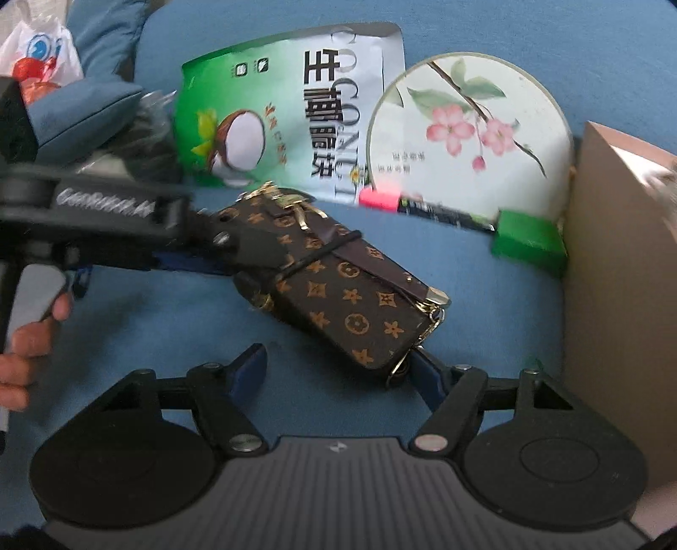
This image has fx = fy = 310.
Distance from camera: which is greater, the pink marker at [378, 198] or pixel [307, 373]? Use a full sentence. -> Ranking the pink marker at [378, 198] and pixel [307, 373] by depth, the farther comes out as the pink marker at [378, 198].
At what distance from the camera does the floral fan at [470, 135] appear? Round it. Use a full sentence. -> The estimated depth of the floral fan at [470, 135] from the camera is 24 cm.
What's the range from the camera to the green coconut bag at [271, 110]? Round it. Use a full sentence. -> The z-distance from the camera to the green coconut bag at [271, 110] is 30 cm.
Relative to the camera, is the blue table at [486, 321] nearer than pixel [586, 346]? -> no
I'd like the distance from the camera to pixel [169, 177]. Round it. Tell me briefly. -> The distance from the camera to pixel [169, 177] is 38 cm.
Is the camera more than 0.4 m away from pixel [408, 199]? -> no
